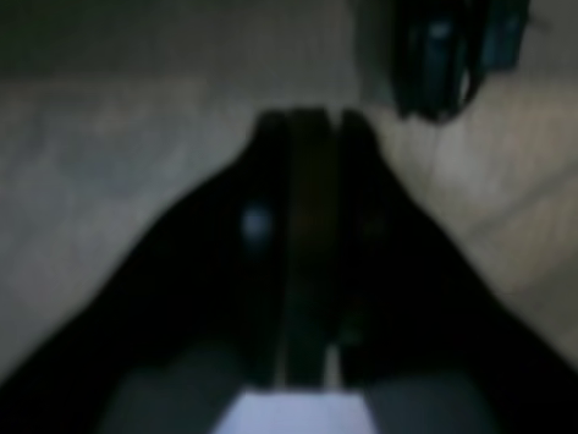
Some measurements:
Let me check the distance from pixel 340,9 to pixel 186,81. Use centimetres. Answer: That's roughly 18.2cm.
From the camera, how far is pixel 10,284 in centimetres? Answer: Roughly 93.9cm.
depth from camera for pixel 22,331
Use centimetres. Answer: Roughly 101.6cm from the viewpoint.
Let me know the depth of pixel 324,39. Use centimetres. Answer: Looks like 67.0cm.
What distance separates pixel 183,94 from the camera in centimetres? Answer: Approximately 71.8cm.
In this picture, how far from the camera is pixel 186,81 in centimetres? Answer: Its depth is about 70.8cm.
How far is it from pixel 10,284 over to pixel 22,331 in centimetres? Answer: About 11.1cm apart.
